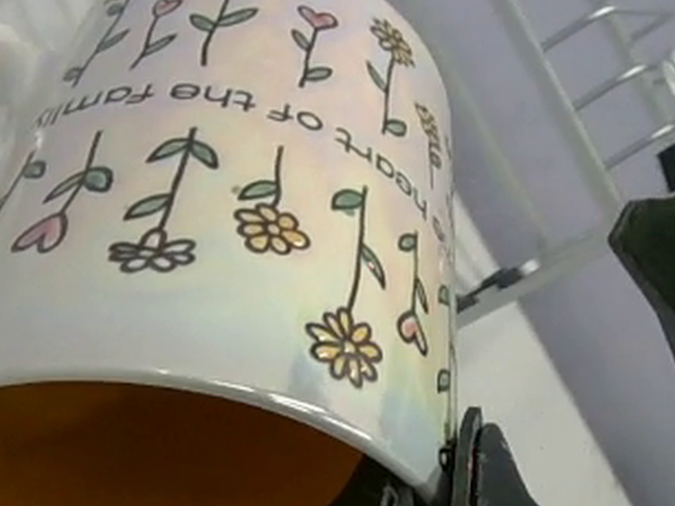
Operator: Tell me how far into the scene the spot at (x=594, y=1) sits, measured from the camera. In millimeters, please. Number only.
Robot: 673
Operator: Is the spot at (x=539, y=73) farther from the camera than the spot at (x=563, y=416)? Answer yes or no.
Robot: no
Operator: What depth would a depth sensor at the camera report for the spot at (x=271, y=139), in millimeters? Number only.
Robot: 137
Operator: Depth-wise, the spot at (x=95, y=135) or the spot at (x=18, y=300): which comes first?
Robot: spot at (x=18, y=300)
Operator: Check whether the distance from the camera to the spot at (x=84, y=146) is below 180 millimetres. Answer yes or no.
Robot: yes
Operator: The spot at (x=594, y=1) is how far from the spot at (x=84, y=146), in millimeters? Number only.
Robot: 616
